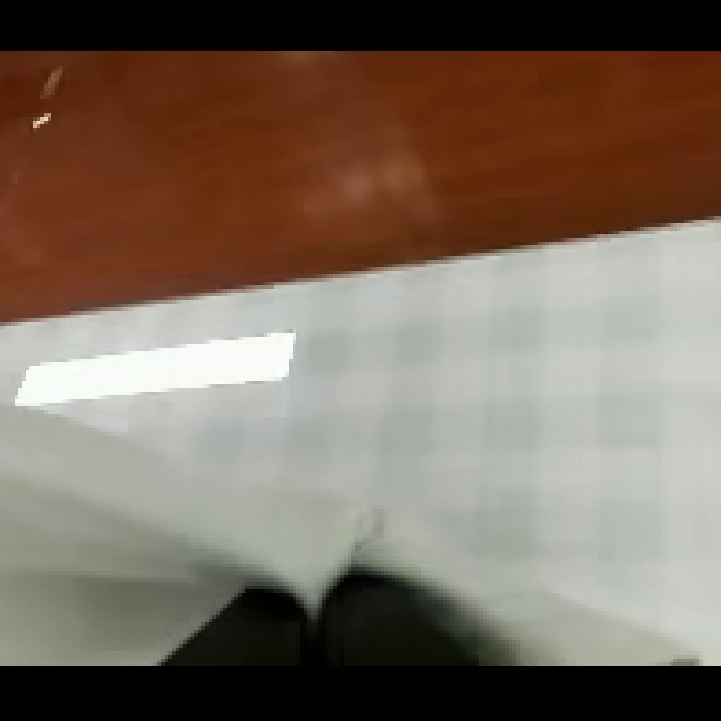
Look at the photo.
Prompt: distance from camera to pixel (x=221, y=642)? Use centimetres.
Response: around 13.5 cm

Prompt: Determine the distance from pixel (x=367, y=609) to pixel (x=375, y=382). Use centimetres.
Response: around 50.0 cm

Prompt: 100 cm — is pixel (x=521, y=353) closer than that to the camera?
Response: yes

